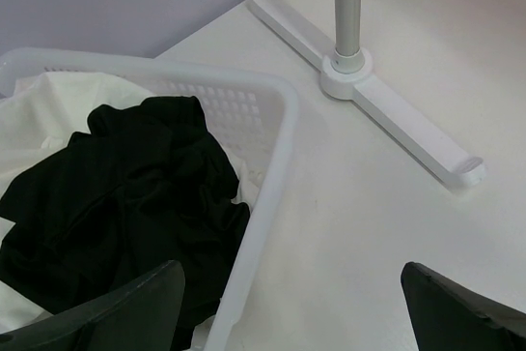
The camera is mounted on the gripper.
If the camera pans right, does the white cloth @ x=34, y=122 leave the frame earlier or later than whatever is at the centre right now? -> earlier
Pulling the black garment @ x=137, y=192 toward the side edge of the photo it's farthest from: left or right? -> right
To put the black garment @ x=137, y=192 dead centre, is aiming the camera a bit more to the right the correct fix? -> no
